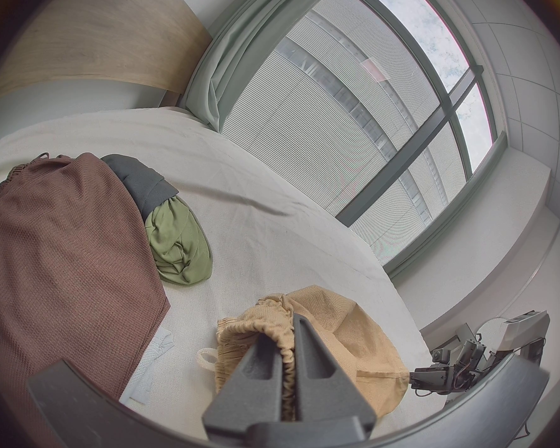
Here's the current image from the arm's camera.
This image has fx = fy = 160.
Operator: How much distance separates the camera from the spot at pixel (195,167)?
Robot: It's roughly 42.5 cm from the lens.
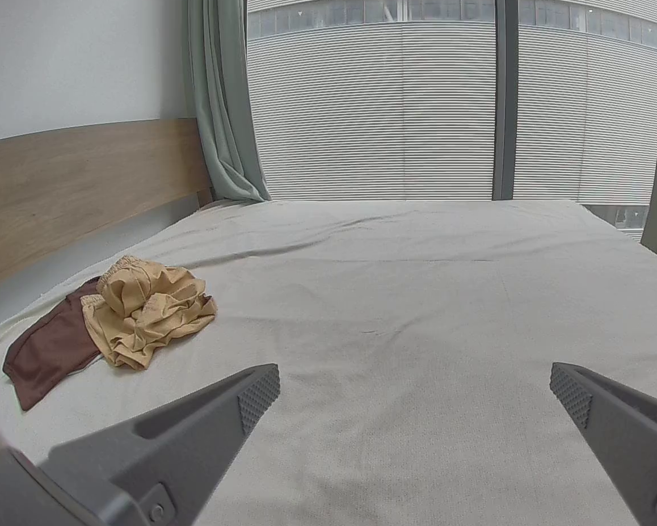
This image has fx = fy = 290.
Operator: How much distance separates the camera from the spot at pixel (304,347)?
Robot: It's roughly 54.4 cm from the lens.
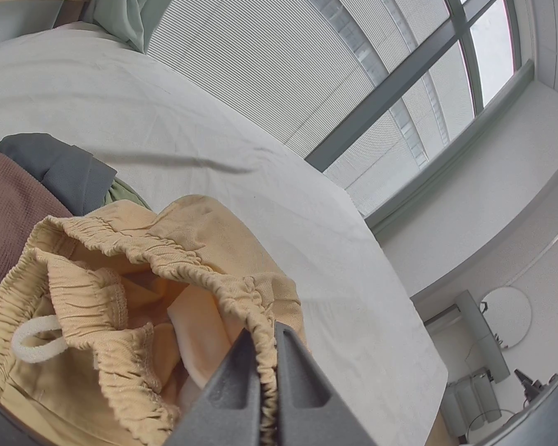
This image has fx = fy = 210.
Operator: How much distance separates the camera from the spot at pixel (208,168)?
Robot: It's roughly 45.2 cm from the lens.
